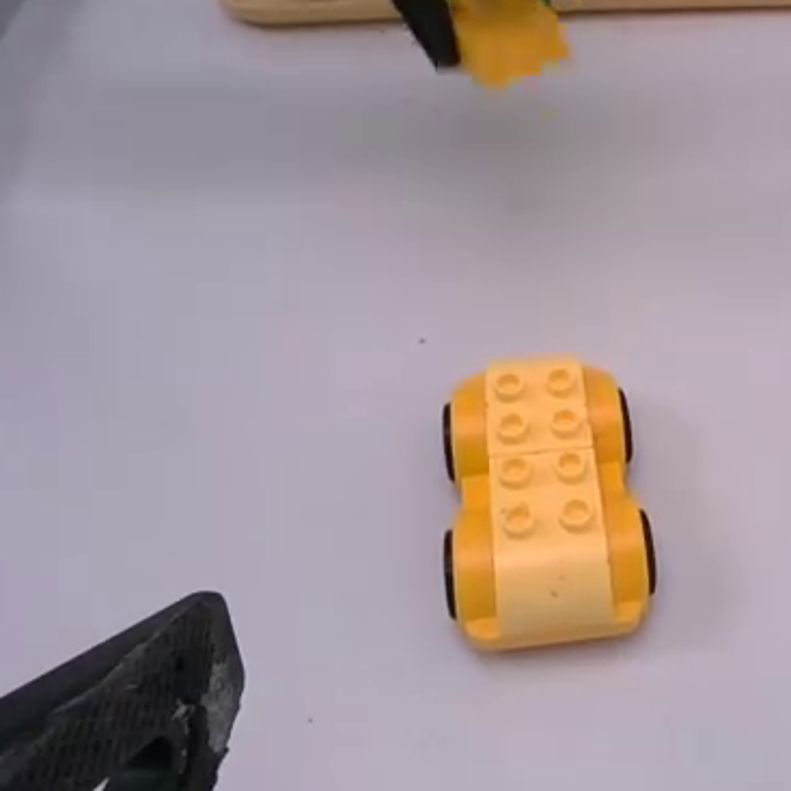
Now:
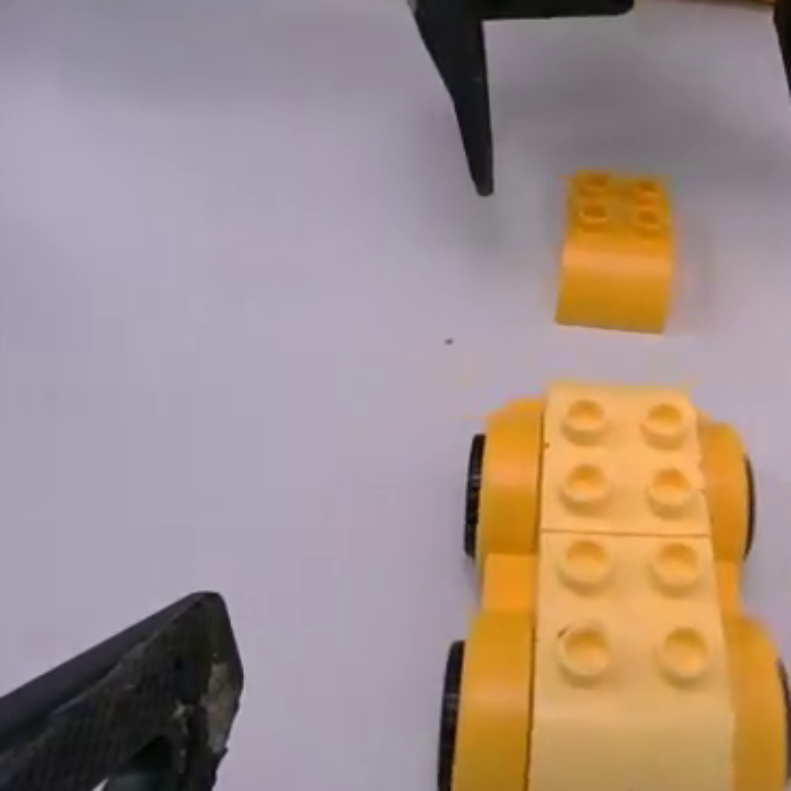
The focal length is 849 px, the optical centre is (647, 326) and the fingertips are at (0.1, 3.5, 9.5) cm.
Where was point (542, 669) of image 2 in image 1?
[495, 533]
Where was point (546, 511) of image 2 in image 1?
[490, 445]
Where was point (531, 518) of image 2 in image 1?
[484, 451]
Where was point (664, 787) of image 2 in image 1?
[570, 585]
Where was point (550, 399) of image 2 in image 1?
[487, 375]
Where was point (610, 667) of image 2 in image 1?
[532, 526]
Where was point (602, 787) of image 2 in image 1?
[536, 591]
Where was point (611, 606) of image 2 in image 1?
[531, 493]
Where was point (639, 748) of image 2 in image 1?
[553, 567]
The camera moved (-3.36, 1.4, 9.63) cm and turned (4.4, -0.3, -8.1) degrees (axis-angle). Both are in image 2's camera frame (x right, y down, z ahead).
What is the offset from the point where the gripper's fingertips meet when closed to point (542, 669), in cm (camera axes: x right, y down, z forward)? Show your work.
Match in image 1: (495, 533)
Lens distortion: small
With the camera's turn undone = (495, 533) rotated by (-4.4, 0.3, 8.1) degrees = (464, 579)
Shift in y = 579 - 669 = -90 px
Pixels from centre = 579 - 326 = 253 px
Depth = (focal length × move down - pixels from centre × move ahead) / shift = (849 × 1.4 - 253 × 9.63) / (-90) = (1188.6 - 2436.39) / (-90) = -1247.79 / (-90) = 13.9 cm
Right of the camera = (x - centre x) × depth / focal length = (542 - 647) × 13.9 / 849 = -1.7 cm
Down from the camera = (y - centre y) × depth / focal length = (669 - 326) × 13.9 / 849 = 5.6 cm
Offset = (right, down, depth) - fingertips = (-1.7, 5.6, 13.9) - (0.1, 3.5, 9.5) = (-1.8, 2.1, 4.4) cm
Between the fingers? no
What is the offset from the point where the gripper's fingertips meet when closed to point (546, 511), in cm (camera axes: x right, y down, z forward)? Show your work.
Match in image 1: (490, 445)
Lens distortion: small
With the camera's turn undone = (490, 445) rotated by (-4.4, 0.3, 8.1) degrees = (473, 489)
Shift in x = 473 - 546 = -73 px
Pixels from centre = 473 - 647 = -174 px
Depth = (focal length × move right - pixels from centre × move ahead) / shift = (849 × (-3.36) - (-174) × 9.63) / (-73) = (-2852.64 - (-1675.62)) / (-73) = -1177.02 / (-73) = 16.1 cm
Right of the camera = (x - centre x) × depth / focal length = (546 - 647) × 16.1 / 849 = -1.9 cm
Down from the camera = (y - centre y) × depth / focal length = (511 - 326) × 16.1 / 849 = 3.5 cm
Offset = (right, down, depth) - fingertips = (-1.9, 3.5, 16.1) - (0.1, 3.5, 9.5) = (-2.0, 0.0, 6.6) cm
Between the fingers? no
